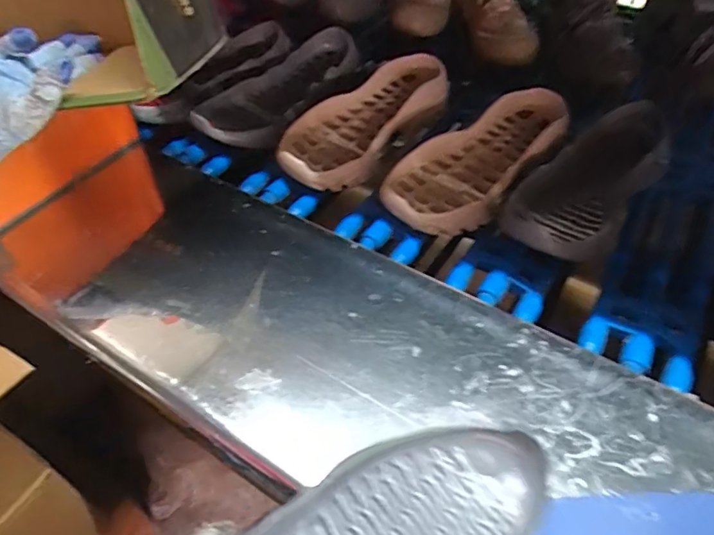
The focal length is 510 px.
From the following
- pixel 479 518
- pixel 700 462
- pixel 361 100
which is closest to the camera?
pixel 479 518

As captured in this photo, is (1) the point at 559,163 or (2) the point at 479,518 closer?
(2) the point at 479,518

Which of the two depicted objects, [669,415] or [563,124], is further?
[563,124]

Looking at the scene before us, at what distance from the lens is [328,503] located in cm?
32.0

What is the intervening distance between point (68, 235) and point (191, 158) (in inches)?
8.11

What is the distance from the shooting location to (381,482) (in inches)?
13.45

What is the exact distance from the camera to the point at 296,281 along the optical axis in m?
0.48

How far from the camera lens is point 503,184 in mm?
574

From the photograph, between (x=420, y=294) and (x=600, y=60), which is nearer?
(x=420, y=294)

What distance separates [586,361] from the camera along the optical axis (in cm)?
42.5

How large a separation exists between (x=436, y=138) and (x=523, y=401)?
34.0cm

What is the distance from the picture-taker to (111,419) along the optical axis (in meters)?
0.87

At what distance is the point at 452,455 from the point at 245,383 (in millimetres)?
172

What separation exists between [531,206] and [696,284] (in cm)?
18.2

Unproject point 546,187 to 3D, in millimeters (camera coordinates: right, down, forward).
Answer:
(214, -90, 576)

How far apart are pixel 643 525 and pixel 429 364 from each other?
0.18 metres

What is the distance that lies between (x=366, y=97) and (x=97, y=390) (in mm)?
640

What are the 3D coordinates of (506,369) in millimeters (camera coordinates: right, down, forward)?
(124, 84, 420)

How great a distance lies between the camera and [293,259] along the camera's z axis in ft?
1.66

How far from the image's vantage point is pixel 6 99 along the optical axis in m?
0.44

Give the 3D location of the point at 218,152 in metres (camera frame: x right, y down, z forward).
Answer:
(-0.183, -0.152, 0.672)

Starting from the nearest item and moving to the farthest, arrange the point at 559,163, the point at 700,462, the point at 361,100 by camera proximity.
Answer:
the point at 700,462, the point at 559,163, the point at 361,100

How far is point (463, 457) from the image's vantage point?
13.75 inches
